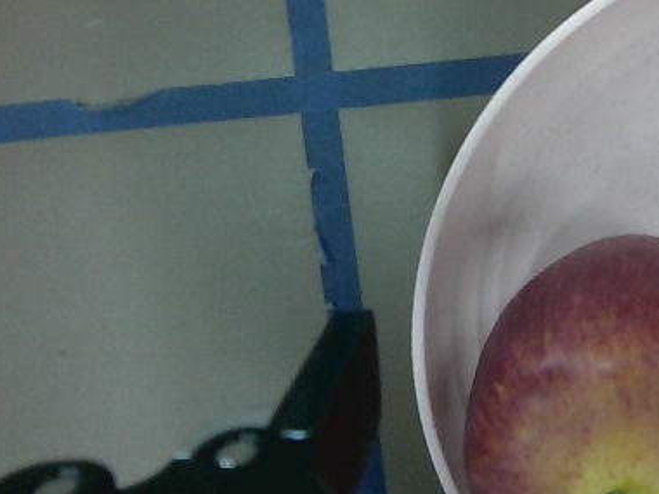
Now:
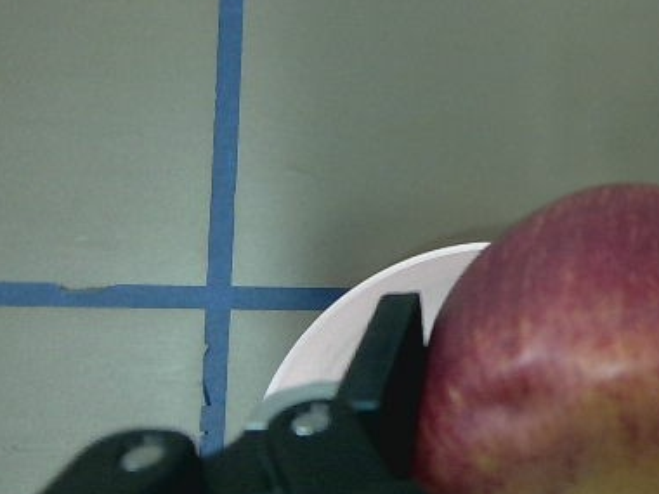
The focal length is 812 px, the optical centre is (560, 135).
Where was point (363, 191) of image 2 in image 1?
out of view
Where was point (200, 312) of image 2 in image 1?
[293, 120]
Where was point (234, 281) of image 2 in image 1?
[337, 64]
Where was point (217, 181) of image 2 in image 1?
out of view
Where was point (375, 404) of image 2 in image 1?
on the gripper
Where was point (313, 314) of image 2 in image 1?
[471, 103]
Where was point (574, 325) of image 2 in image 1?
moved
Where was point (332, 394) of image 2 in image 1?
on the gripper
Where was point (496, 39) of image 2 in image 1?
out of view
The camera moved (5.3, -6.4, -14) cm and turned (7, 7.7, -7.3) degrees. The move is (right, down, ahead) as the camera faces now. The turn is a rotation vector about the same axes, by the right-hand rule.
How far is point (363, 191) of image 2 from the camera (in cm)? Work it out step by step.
In image 1: out of view, so can't triangulate
Depth by eye: about 35.1 cm
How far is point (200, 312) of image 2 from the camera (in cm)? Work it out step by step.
In image 1: (293, 120)
Lens distortion: small
Corrected for the turn = (293, 120) rotated by (-7, -7.7, 7.3) degrees = (163, 178)
Disparity in y = 178 - 312 = -134 px
Pixels from centre = 178 - 135 = 43 px
Depth = (focal length * move down - pixels from centre * move ahead) / disparity = (812 * (-6.4) - 43 * (-14)) / (-134) = (-5196.8 - (-602)) / (-134) = -4594.8 / (-134) = 34.3 cm
